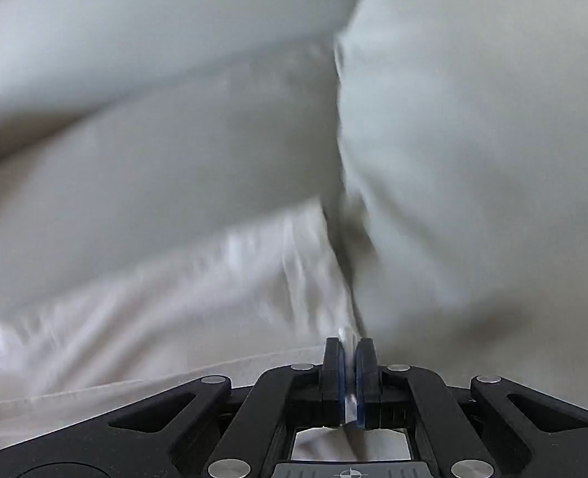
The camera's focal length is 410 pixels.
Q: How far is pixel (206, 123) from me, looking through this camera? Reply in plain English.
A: Close to 13.3 inches.
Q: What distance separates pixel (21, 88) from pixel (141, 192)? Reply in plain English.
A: Best guess: 13.7 inches.
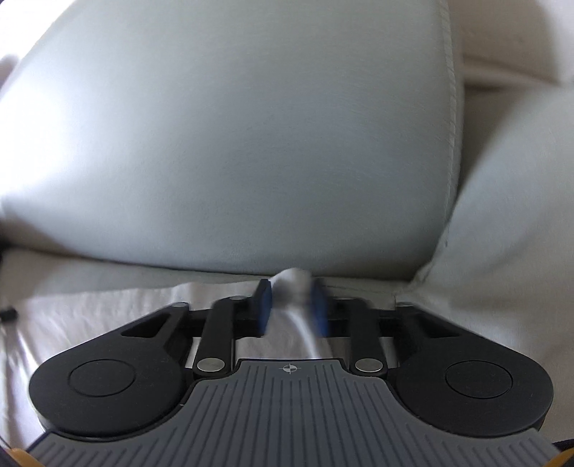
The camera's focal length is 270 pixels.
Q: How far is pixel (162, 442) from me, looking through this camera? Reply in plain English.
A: Close to 1.3 inches.
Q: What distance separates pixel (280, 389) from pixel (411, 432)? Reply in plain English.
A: Best guess: 1.1 inches.
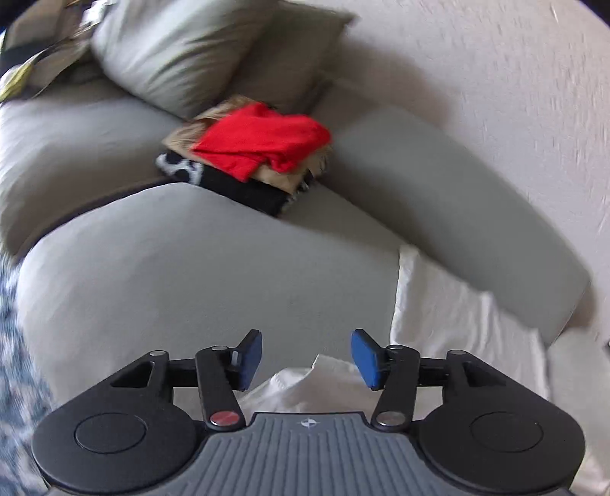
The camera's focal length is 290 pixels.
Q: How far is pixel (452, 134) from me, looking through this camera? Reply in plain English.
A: Close to 22.8 inches.
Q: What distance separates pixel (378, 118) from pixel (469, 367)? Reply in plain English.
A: Best guess: 23.7 inches.
